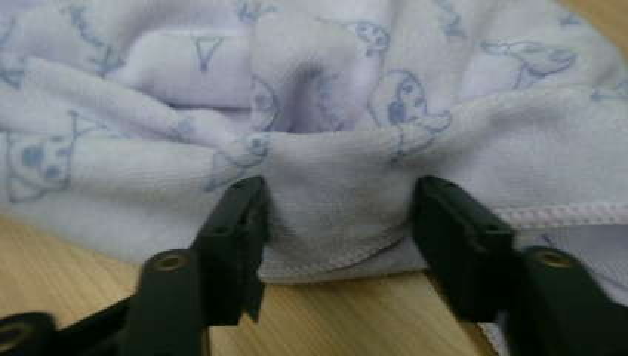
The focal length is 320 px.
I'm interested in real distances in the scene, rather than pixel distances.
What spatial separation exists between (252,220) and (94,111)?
9.8cm

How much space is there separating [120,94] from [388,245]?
0.391 ft

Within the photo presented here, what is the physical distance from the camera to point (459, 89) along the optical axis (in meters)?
0.126

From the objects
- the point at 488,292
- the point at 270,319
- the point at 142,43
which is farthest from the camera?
the point at 142,43

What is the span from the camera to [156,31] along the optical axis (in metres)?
0.153

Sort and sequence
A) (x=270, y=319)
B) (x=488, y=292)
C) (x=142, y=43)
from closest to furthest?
1. (x=488, y=292)
2. (x=270, y=319)
3. (x=142, y=43)

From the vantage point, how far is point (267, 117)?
12.0cm

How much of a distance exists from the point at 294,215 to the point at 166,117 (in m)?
0.069

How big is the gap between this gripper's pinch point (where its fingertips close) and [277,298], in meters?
0.045

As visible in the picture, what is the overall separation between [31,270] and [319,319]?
0.352ft

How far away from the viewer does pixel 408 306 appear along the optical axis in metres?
0.121

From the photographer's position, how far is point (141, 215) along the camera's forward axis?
0.335ft

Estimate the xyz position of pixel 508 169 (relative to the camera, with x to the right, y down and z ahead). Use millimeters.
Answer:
(59, -2, 97)

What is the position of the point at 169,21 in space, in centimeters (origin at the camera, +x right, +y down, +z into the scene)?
(-7.0, -7.6, 15.5)

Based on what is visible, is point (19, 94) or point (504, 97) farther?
point (19, 94)

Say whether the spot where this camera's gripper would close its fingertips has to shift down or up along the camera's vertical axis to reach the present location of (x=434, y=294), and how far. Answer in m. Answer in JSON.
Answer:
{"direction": "down", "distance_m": 0.038}

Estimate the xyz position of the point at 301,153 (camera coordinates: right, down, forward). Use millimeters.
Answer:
(-3, -7, 90)

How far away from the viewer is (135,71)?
14.0cm

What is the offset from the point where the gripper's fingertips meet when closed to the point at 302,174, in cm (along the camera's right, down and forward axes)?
(-1.2, -0.8, -2.0)

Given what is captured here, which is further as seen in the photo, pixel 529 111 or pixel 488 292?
pixel 529 111

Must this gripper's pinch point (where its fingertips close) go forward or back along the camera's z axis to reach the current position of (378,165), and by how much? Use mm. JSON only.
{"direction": "back", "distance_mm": 23}

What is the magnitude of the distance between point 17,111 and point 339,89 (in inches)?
5.06

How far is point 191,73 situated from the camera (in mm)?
135

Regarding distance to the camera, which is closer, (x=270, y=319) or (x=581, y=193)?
(x=581, y=193)

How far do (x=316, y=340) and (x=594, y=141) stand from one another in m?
0.109

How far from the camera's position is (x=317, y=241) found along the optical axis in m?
0.098

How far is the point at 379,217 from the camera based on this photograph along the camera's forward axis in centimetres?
9.7
